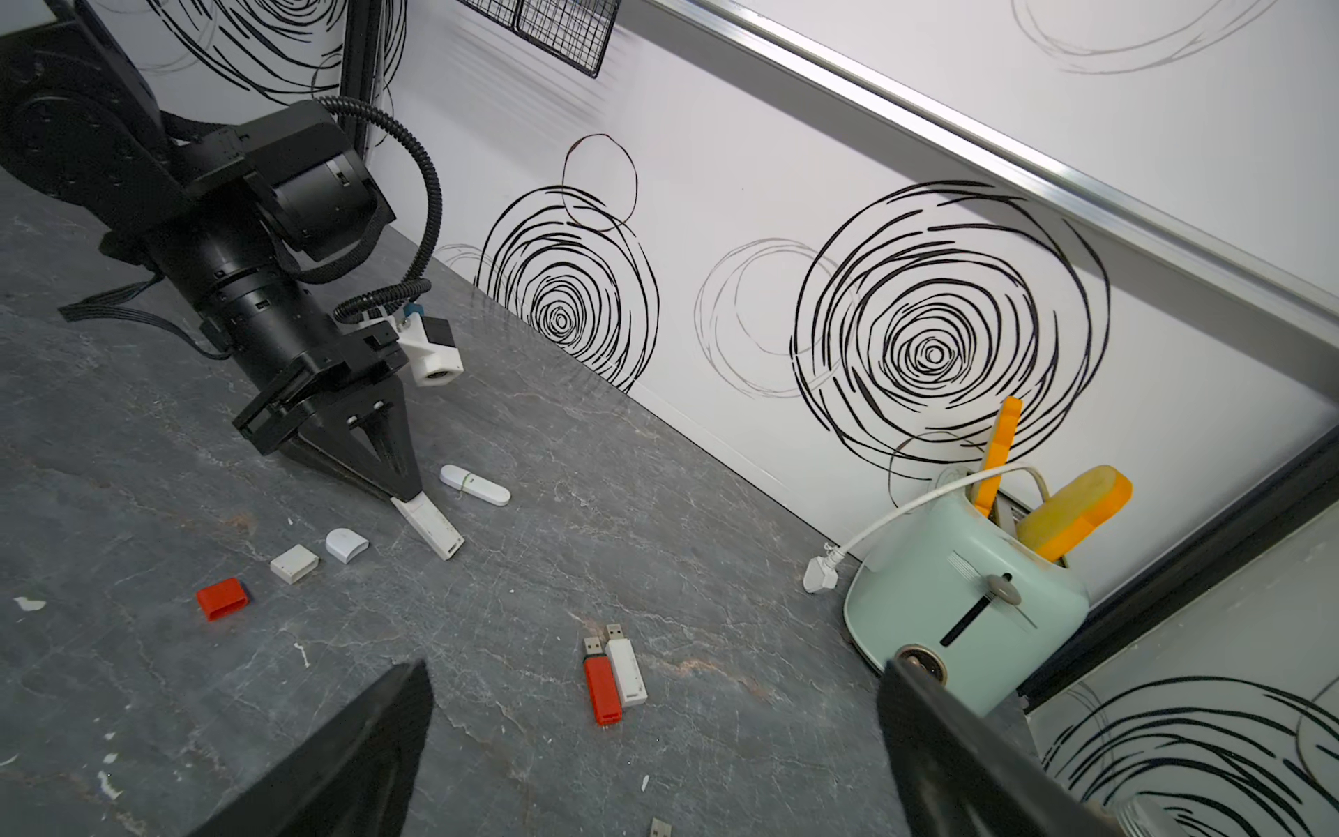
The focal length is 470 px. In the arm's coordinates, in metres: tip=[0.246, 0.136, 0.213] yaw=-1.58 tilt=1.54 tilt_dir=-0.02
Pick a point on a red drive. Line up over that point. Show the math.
Red drive: at (604, 688)
Going straight down, the gripper lands: below the picture
Offset right in the picture: about 0.043 m
Offset up in the picture: about 0.131 m
Picture right, in the arm's axes = (cos(yaw), sin(yaw)) = (cos(-1.58), sin(-1.58)) = (-0.009, -1.000)
Picture up, in the arm's axes = (-sin(yaw), cos(yaw)) = (1.000, -0.009)
Move = offset right * picture right + offset up * picture up = 0.043 * (-0.009, -1.000) + 0.131 * (1.000, -0.009) = (0.131, -0.044) m
Goal = tip + move = (0.246, 0.136) + (0.131, -0.044) = (0.377, 0.092) m
Distance to move = sqrt(0.131^2 + (-0.044)^2) = 0.138 m
Lined up before moving (within 0.02 m)? 0.138 >= 0.02, so no
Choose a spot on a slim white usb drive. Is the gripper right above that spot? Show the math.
Slim white usb drive: at (428, 524)
Going straight down, the gripper lands: below the picture
Offset right in the picture: about -0.104 m
Offset up in the picture: about 0.201 m
Picture right, in the arm's axes = (cos(yaw), sin(yaw)) = (cos(-1.58), sin(-1.58)) = (-0.009, -1.000)
Picture up, in the arm's axes = (-sin(yaw), cos(yaw)) = (1.000, -0.009)
Move = offset right * picture right + offset up * picture up = -0.104 * (-0.009, -1.000) + 0.201 * (1.000, -0.009) = (0.202, 0.102) m
Goal = tip + move = (0.246, 0.136) + (0.202, 0.102) = (0.448, 0.238) m
Distance to move = sqrt(0.202^2 + 0.102^2) = 0.226 m
Lined up (within 0.02 m)? 0.226 >= 0.02, so no
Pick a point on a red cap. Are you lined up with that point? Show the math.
Red cap: at (223, 597)
Going straight down, the gripper lands: below the picture
Offset right in the picture: about -0.177 m
Offset up in the picture: about 0.118 m
Picture right, in the arm's axes = (cos(yaw), sin(yaw)) = (cos(-1.58), sin(-1.58)) = (-0.009, -1.000)
Picture up, in the arm's axes = (-sin(yaw), cos(yaw)) = (1.000, -0.009)
Move = offset right * picture right + offset up * picture up = -0.177 * (-0.009, -1.000) + 0.118 * (1.000, -0.009) = (0.120, 0.176) m
Goal = tip + move = (0.246, 0.136) + (0.120, 0.176) = (0.366, 0.312) m
Distance to move = sqrt(0.120^2 + 0.176^2) = 0.213 m
Lined up (within 0.02 m)? 0.213 >= 0.02, so no
